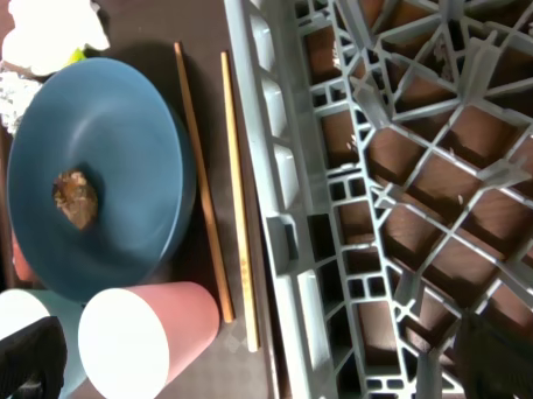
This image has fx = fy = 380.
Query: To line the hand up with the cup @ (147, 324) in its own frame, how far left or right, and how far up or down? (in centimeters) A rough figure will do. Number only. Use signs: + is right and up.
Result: [-7, -9]
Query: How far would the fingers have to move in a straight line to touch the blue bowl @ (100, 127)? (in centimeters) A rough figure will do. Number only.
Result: 33
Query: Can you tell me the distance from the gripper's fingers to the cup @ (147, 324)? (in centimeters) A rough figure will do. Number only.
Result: 17
